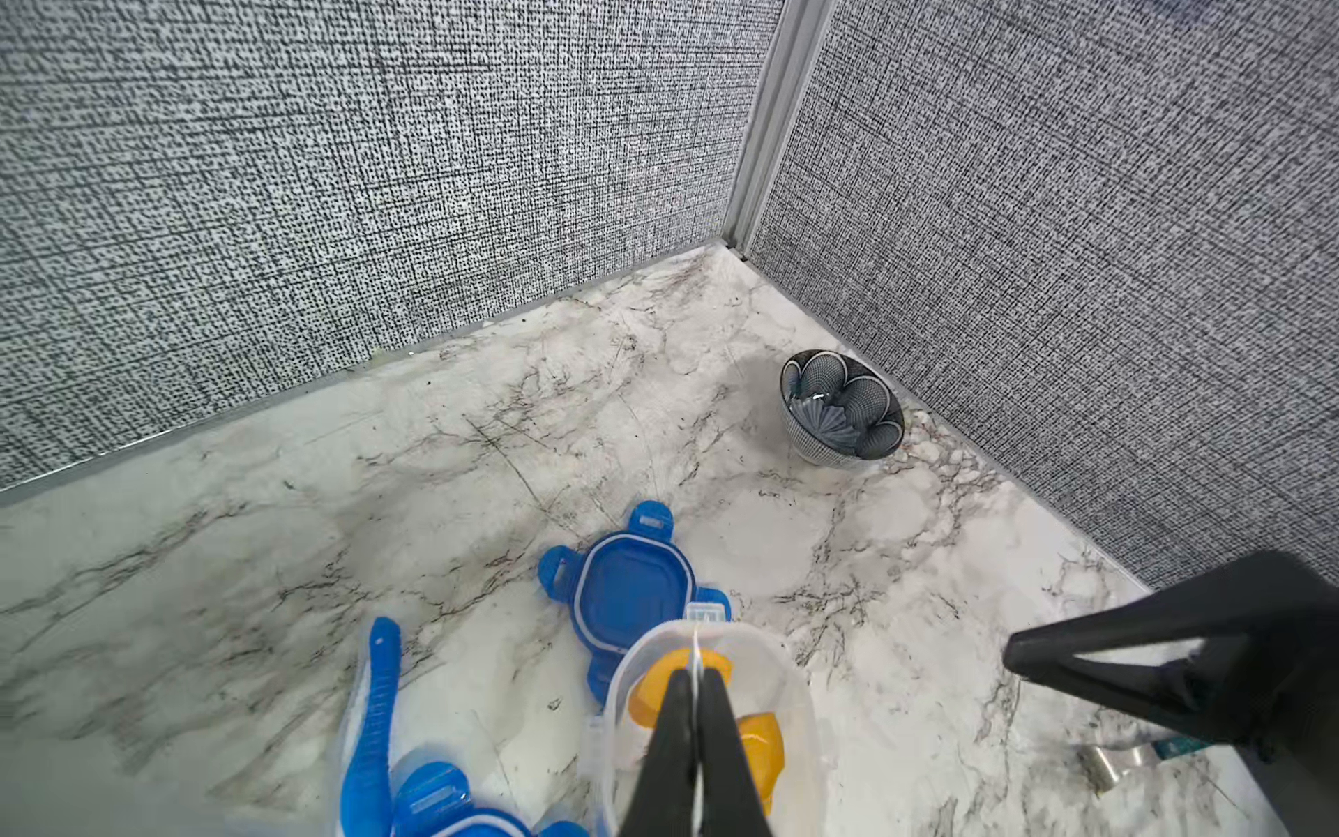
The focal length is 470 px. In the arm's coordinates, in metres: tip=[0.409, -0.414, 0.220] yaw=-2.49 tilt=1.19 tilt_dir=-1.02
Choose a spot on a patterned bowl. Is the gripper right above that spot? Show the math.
Patterned bowl: pixel (890, 428)
Spot straight below the gripper: (618, 761)
Offset right in the image ≈ 0.222 m
Offset up in the image ≈ 0.236 m
Image right, in the arm's axes = (cos(yaw), sin(yaw)) = (cos(-2.49), sin(-2.49)) = (-0.795, -0.606)
Image up, in the arm's axes = (-sin(yaw), cos(yaw)) = (0.606, -0.795)
Move = offset right × image right + offset up × image up = 0.222 × (-0.795, -0.606) + 0.236 × (0.606, -0.795) = (-0.033, -0.322) m
Target = tip + move = (0.409, -0.414) + (-0.033, -0.322) = (0.376, -0.736) m
Length of the move = √((-0.033)² + (-0.322)²) = 0.324 m
Lined up (within 0.02 m)? 0.324 ≥ 0.02, so no
